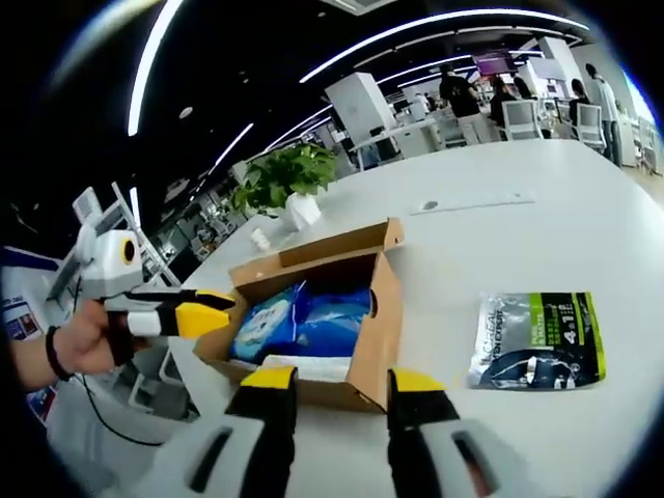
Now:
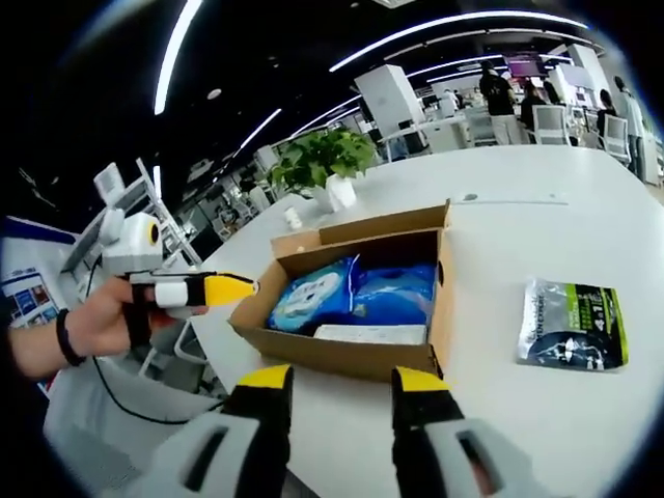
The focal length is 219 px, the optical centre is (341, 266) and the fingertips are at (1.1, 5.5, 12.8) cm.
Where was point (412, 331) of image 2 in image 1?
[344, 364]
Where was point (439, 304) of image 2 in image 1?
[367, 336]
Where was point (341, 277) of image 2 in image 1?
[288, 305]
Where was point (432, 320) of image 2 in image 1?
[355, 354]
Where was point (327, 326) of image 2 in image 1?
[273, 356]
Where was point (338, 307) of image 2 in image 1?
[284, 337]
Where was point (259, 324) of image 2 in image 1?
[222, 352]
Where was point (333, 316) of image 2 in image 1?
[279, 346]
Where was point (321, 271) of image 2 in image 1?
[274, 298]
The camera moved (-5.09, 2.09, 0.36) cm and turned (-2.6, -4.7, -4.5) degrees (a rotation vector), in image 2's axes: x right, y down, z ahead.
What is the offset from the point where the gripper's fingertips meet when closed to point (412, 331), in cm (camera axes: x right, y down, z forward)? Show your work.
Match in image 1: (344, 364)
Lens distortion: too large to triangulate
Estimated depth ~ 17.8 cm
Right of the camera ~ 6.2 cm
Down from the camera ~ 5.6 cm
From the fingertips = (right, down, depth) - fingertips = (6.2, 5.6, 17.8) - (1.1, 5.5, 12.8) = (5.1, 0.1, 5.0) cm
Would the fingertips close on that exact spot? no
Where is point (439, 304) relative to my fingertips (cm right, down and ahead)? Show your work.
Match in image 1: (367, 336)
Lens distortion: too large to triangulate
Estimated depth ~ 16.5 cm
Right of the camera ~ 8.0 cm
Down from the camera ~ 3.1 cm
From the fingertips = (right, down, depth) - fingertips = (8.0, 3.1, 16.5) - (1.1, 5.5, 12.8) = (6.9, -2.4, 3.7) cm
Would the fingertips close on that exact spot? no
